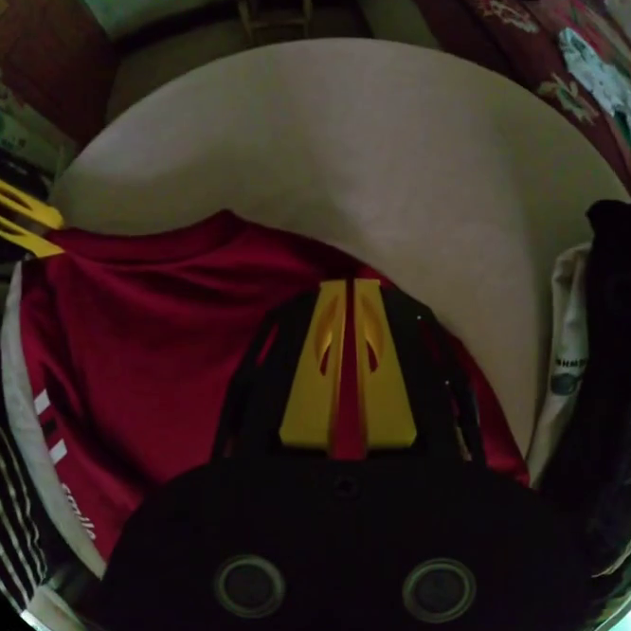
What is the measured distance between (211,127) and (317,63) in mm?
128

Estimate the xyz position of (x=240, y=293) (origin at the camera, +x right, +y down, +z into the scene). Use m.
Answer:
(-0.055, -0.015, 0.189)

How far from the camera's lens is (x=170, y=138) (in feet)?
0.645

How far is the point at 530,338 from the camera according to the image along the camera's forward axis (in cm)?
19.9

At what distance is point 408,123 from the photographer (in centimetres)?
19.4

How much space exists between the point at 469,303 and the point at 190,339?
0.736ft

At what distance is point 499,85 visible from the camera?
189mm

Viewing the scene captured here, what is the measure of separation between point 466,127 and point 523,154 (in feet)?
0.240

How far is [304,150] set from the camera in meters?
0.196

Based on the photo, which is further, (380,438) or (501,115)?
(501,115)

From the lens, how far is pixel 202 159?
0.646 feet

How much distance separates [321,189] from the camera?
0.197 metres

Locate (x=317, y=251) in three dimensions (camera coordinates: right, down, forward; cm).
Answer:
(0.1, -4.5, 18.4)

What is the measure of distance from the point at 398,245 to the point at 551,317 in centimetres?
17.4

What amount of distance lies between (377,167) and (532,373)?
0.795 feet

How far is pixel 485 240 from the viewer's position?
0.643ft

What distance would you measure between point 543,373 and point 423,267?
16.7 centimetres

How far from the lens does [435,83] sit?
0.628 feet

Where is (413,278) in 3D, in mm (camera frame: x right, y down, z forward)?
(77, -29, 199)

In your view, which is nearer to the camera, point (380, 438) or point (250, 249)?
point (380, 438)
